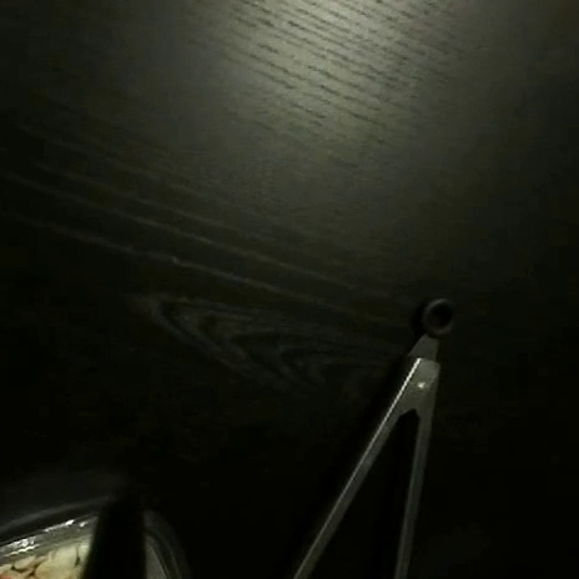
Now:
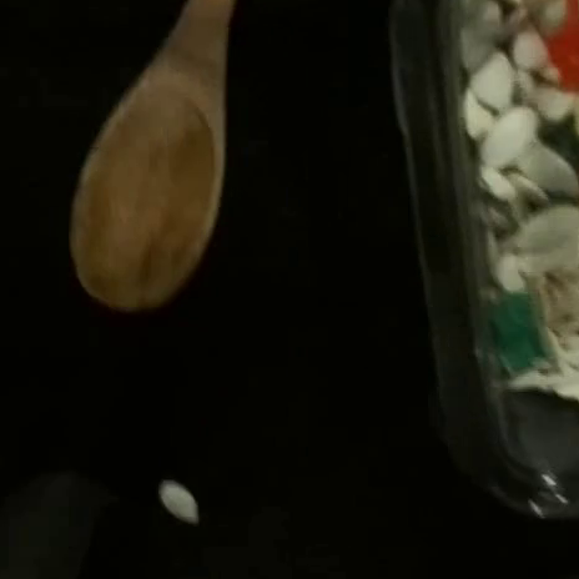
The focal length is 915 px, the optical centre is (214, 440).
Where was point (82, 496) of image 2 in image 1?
out of view
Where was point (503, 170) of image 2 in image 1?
out of view
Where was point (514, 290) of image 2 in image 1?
out of view
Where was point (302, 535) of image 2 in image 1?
out of view
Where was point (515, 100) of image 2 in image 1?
out of view
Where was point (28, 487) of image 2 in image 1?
out of view
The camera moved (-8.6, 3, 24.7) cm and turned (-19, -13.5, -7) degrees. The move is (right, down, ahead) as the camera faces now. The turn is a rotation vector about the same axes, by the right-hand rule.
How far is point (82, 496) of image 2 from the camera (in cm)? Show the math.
In image 1: out of view, so can't triangulate
Depth by eye ≈ 37.0 cm
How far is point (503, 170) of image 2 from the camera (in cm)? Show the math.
In image 1: out of view, so can't triangulate
Depth by eye ≈ 27.3 cm
